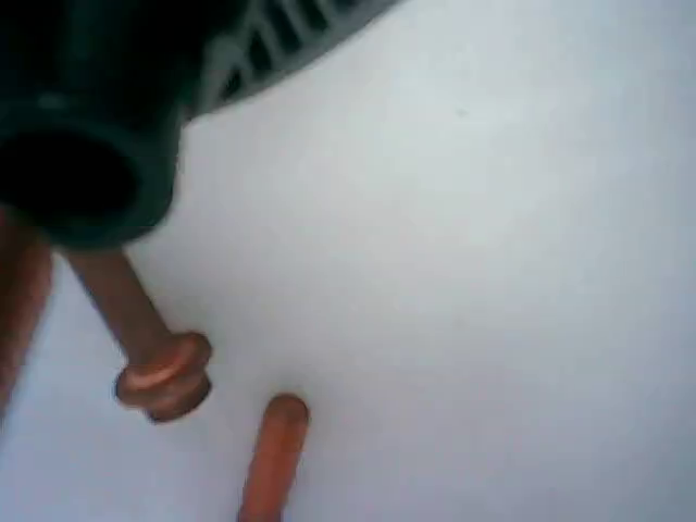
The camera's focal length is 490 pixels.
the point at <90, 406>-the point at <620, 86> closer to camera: The point at <620, 86>
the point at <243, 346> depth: 0.112 m
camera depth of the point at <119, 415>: 0.117 m
